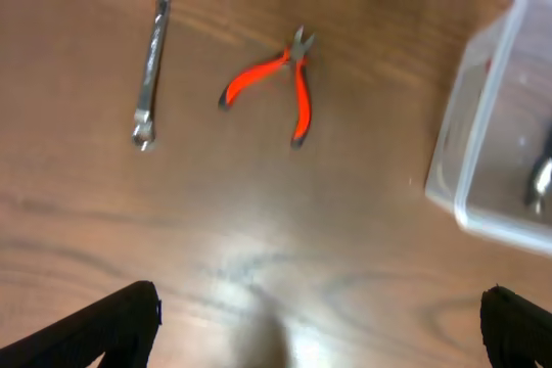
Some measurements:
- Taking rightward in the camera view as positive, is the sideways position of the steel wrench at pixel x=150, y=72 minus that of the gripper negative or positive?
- negative
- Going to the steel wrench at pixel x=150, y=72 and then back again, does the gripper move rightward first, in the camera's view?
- no
